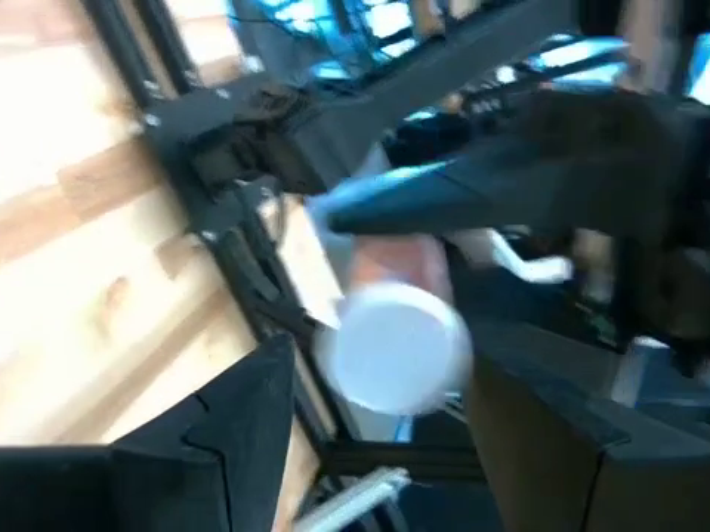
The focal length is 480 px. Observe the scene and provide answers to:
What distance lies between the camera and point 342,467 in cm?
54.8

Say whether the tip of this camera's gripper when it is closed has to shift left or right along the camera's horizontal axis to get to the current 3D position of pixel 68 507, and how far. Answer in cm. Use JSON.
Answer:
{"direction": "left", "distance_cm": 2.7}

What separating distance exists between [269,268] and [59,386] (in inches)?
9.37

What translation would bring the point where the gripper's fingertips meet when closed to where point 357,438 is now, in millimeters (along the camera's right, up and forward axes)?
(-3, -185, 459)

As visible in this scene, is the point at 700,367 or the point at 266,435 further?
the point at 700,367

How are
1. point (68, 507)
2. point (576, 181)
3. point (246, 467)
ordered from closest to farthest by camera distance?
point (68, 507)
point (246, 467)
point (576, 181)

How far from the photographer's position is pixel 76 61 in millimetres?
355

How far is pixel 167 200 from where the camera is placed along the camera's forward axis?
1.364 feet

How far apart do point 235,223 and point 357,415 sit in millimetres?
294

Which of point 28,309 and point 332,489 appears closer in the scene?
point 28,309

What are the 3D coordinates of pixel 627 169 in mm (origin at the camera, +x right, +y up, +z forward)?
(63, 22, 114)

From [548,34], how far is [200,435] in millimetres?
392

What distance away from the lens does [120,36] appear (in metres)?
0.380

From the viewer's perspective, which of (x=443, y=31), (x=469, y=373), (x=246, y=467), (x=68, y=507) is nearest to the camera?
(x=68, y=507)

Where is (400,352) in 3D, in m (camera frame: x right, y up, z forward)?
(0.008, -0.016, 0.090)

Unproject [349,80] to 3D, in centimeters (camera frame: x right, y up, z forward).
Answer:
(-0.5, 14.6, 37.8)

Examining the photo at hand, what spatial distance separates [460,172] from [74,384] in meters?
0.307

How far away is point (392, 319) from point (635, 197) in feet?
0.228

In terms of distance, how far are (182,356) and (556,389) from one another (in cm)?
37.8

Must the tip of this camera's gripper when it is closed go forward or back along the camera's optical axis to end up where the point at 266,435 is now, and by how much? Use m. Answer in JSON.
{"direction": "back", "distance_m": 0.033}

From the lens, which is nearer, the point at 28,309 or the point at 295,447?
the point at 28,309

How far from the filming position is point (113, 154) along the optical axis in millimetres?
372

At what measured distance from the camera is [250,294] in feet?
1.535

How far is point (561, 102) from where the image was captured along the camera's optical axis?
5.26 inches

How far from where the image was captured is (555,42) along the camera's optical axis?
0.367 meters

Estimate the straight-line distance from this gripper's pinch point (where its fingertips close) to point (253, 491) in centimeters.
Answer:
4.6

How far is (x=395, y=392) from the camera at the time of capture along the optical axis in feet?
0.300
